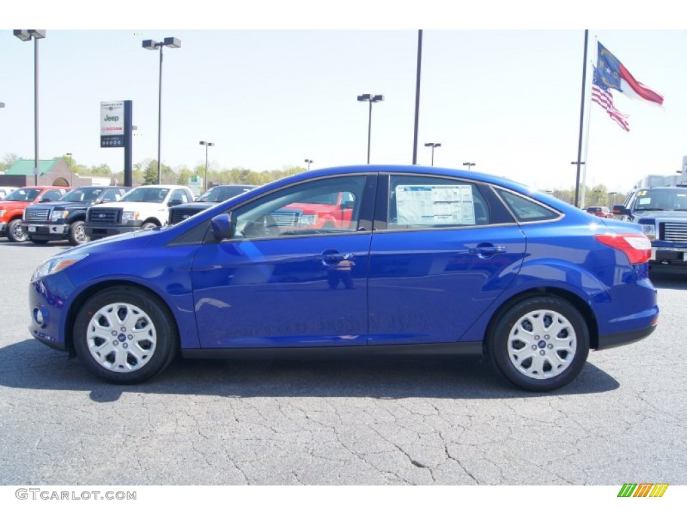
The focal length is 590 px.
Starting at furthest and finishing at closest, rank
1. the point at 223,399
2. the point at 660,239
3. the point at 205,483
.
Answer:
1. the point at 660,239
2. the point at 223,399
3. the point at 205,483

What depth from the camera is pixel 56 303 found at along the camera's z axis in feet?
14.6

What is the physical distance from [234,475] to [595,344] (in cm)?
288

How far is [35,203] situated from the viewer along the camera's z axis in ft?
58.4

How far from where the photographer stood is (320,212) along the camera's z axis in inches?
176

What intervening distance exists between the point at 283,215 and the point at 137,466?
2041mm

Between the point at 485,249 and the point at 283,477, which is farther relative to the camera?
the point at 485,249

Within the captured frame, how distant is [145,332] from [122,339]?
0.61 ft

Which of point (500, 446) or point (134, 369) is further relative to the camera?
point (134, 369)

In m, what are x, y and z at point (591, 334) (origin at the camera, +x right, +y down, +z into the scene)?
(1.89, 0.59, 4.53)

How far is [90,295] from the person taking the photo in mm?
4496

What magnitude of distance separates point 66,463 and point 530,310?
3183 mm

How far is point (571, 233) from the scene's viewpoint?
174 inches

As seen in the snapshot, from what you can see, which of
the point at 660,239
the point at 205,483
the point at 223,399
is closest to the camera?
the point at 205,483

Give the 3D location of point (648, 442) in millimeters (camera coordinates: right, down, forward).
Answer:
(1840, 1119, 3586)

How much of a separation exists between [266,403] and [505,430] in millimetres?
1625

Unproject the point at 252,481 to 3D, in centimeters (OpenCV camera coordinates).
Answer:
(-47, 115, 305)

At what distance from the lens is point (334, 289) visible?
4285mm

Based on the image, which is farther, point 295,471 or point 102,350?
point 102,350

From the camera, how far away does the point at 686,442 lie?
3590mm

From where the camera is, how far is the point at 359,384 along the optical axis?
459 centimetres

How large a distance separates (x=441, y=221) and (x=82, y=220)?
592 inches

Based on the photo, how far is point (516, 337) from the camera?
438cm
